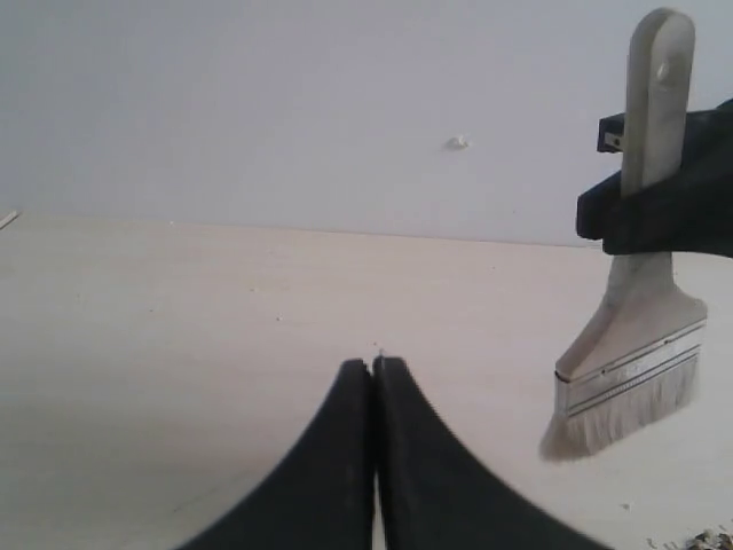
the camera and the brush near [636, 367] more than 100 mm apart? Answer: yes
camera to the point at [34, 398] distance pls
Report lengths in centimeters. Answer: approximately 41.4 cm
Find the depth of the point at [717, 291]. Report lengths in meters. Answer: approximately 0.635 m
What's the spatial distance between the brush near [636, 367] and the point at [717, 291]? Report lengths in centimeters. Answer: approximately 53.8 cm
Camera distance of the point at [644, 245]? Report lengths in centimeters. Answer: approximately 16.5 cm
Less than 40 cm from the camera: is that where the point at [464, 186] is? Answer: no
